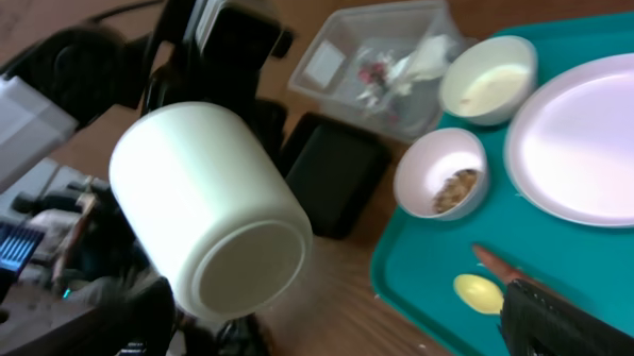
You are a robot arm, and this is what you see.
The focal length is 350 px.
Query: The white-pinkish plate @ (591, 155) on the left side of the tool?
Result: No
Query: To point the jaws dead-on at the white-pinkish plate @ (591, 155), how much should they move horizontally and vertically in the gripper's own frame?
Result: It's 0.258 m right and 0.061 m down in the gripper's frame.
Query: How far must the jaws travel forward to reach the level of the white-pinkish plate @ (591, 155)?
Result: The white-pinkish plate @ (591, 155): 0.253 m.
